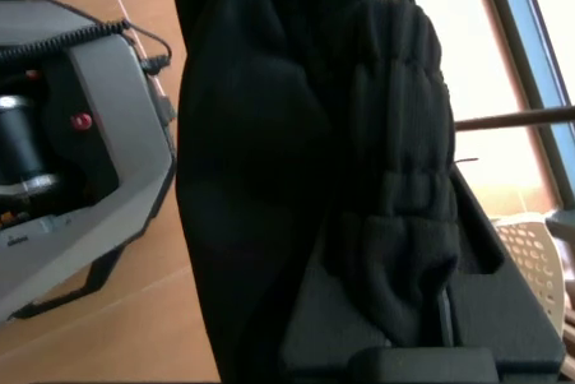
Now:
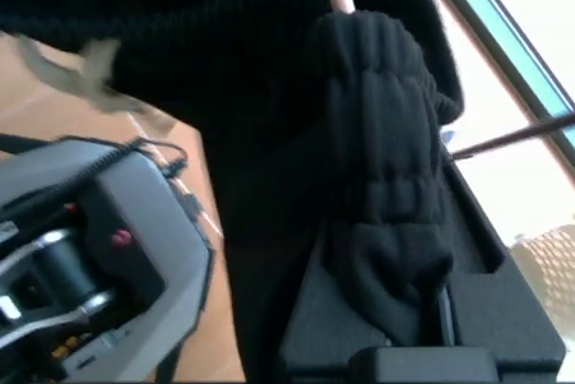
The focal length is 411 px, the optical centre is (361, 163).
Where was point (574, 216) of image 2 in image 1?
[542, 217]
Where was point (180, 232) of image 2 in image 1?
[147, 133]
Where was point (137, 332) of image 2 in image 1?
[78, 223]
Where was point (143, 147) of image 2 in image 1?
[126, 31]
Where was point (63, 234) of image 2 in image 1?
[18, 102]
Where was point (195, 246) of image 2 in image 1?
[160, 152]
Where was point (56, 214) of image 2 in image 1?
[15, 79]
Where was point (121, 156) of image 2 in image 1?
[101, 35]
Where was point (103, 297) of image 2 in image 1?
[50, 180]
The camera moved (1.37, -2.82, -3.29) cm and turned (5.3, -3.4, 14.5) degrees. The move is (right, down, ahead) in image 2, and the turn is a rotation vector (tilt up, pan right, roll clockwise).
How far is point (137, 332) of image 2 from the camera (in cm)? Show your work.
In image 1: (78, 223)
Lens distortion: small
Without the rotation = (78, 223) rotated by (-5.3, 3.4, -14.5) degrees = (134, 325)
Parallax in y = 325 - 332 = -7 px, too small to triangulate
Estimated depth: about 78.0 cm
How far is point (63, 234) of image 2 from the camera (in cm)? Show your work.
In image 1: (18, 102)
Lens distortion: small
Without the rotation = (18, 102) rotated by (-5.3, 3.4, -14.5) degrees = (58, 222)
Parallax in y = 222 - 234 = -12 px
Pixels from centre = 222 - 163 = 59 px
Depth = (focal length * move down - pixels from centre * move ahead) / parallax = (411 * (-2.82) - 59 * (-3.29)) / (-12) = (-1159.02 - (-194.11)) / (-12) = -964.91 / (-12) = 80.4 cm
